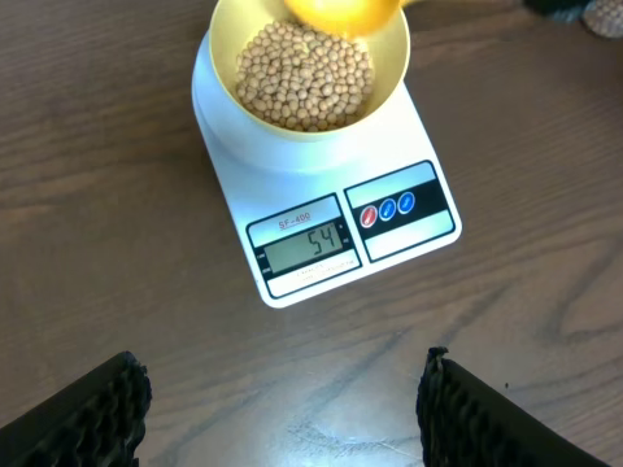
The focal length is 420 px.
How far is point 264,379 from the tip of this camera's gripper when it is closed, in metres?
0.21

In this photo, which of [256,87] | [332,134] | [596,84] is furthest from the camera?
[596,84]

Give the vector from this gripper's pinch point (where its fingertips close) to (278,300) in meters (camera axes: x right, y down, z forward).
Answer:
(-0.017, 0.012, 0.192)

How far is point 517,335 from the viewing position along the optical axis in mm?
311

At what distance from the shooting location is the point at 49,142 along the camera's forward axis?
30.9cm

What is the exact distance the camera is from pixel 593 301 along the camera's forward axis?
0.32m

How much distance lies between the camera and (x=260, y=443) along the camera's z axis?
0.934ft

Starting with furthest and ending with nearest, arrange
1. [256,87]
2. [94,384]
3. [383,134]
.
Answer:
1. [383,134]
2. [256,87]
3. [94,384]

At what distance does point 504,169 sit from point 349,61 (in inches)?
5.77

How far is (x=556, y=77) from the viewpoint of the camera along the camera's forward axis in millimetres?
349

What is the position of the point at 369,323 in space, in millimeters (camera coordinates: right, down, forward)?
(41, 64, 304)

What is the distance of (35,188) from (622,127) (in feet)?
1.50

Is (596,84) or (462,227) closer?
(462,227)

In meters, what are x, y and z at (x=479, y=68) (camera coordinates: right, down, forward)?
(0.135, -0.133, 0.345)

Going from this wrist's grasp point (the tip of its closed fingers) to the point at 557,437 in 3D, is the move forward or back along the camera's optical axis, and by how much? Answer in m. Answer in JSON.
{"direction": "back", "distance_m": 0.031}

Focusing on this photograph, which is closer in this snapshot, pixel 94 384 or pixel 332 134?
pixel 94 384

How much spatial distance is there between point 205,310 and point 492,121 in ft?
0.86

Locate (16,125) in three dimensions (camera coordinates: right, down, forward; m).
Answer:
(-0.227, -0.083, 0.309)

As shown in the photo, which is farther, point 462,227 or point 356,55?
point 462,227

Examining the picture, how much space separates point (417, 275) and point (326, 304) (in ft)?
0.23

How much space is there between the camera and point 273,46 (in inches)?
11.02

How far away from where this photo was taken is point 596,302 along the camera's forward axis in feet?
1.05

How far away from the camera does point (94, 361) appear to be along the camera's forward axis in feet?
0.94

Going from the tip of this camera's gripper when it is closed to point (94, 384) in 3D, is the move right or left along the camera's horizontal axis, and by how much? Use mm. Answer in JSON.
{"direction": "left", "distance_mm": 35}

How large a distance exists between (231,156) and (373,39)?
0.405 ft

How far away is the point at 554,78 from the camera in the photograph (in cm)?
34.8

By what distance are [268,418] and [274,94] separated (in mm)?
218
